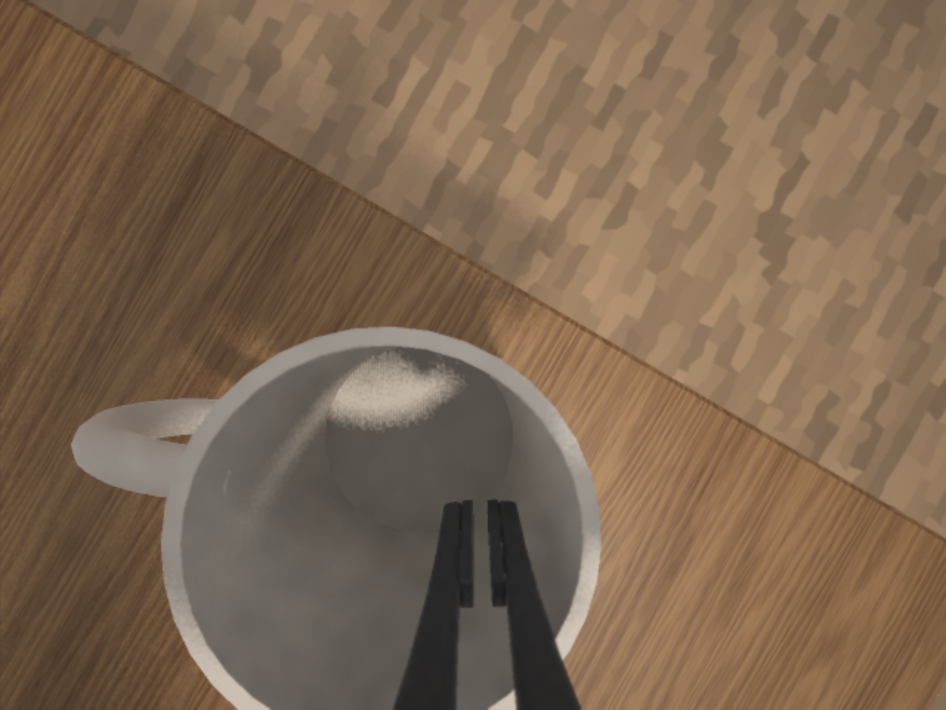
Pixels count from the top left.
> Distance of the mug from the gripper fingertips?
6.8 centimeters.
> Sideways, where's the spot at pixel x=62, y=648 compared to the fingertips?
14.4 centimeters to the left.
> Gripper needs to go left or right to reach the spot at pixel x=676, y=407?
Right.
> Q: fingertip offset to the spot at pixel x=673, y=707 in gripper frame?
7.3 centimeters to the right, 11.2 centimeters down and 4.0 centimeters forward.
> Looking at this photo, what's the depth of the spot at pixel x=676, y=407?
16.6 centimeters.
> In the direction the gripper is pointing, how far off is the spot at pixel x=62, y=648?
3.7 centimeters.
